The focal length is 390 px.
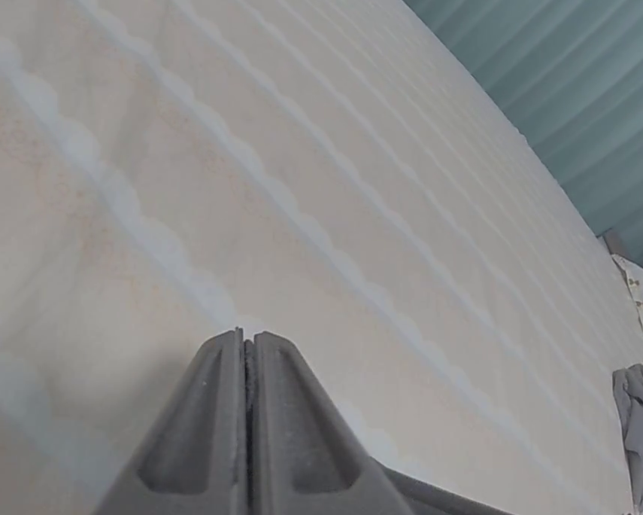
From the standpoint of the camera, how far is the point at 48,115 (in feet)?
0.426

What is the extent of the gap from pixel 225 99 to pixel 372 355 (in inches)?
6.64

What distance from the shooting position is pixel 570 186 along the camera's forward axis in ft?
4.812

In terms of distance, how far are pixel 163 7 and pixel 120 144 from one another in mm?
131

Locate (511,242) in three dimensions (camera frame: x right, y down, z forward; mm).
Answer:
(232, -10, 472)

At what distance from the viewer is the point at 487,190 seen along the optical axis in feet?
1.661

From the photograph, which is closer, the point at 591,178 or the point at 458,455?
the point at 458,455

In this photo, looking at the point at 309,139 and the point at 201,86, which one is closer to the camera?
the point at 201,86

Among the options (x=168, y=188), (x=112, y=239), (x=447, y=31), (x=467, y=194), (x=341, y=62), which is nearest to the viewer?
(x=112, y=239)

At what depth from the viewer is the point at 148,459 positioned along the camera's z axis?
0.061m

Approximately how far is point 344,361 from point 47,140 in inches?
6.66

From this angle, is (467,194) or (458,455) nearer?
(458,455)

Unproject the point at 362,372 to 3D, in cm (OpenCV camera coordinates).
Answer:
(2.1, 5.9, 20.5)

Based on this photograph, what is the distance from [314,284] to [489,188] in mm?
398

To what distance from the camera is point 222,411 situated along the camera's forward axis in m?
0.075

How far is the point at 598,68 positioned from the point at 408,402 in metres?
1.520

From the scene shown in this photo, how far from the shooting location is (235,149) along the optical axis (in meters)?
0.205

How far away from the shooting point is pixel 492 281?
373 millimetres

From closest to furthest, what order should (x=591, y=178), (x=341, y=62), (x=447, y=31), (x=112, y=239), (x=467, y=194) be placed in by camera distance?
(x=112, y=239) < (x=341, y=62) < (x=467, y=194) < (x=447, y=31) < (x=591, y=178)

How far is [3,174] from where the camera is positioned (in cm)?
11.1

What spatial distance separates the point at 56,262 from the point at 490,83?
1.524 metres

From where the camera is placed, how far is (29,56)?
13.0 centimetres

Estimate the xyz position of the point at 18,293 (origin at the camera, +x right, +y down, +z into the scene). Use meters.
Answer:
(-0.096, 0.017, 0.106)
